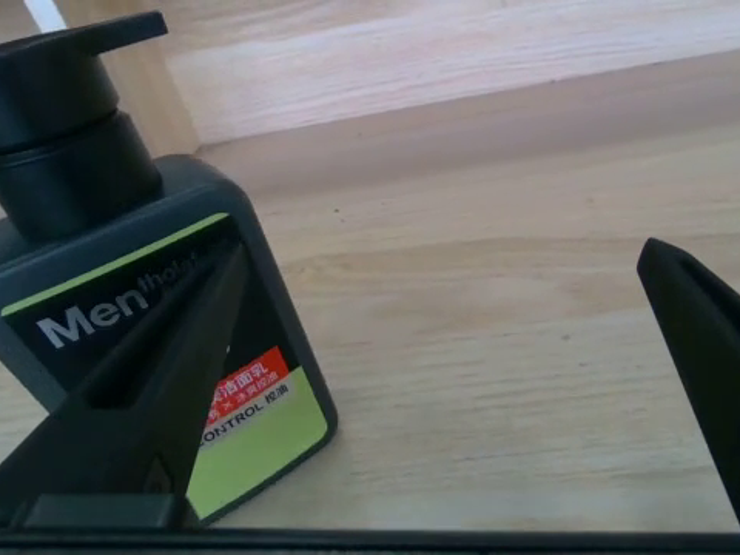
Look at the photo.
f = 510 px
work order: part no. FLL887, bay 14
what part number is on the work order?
FLL887

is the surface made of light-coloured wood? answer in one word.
yes

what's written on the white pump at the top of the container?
the pump is actually black, not white, and no writing can be seen on it.

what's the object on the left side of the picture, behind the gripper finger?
a dark pump bottle

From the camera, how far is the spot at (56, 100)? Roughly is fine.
4 inches, roughly.

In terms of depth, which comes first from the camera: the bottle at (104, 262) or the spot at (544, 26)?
The bottle at (104, 262) is closer.

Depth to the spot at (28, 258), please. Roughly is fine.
Estimated at 4 inches.

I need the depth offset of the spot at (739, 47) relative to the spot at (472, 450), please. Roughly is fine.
Looks like 9 inches.

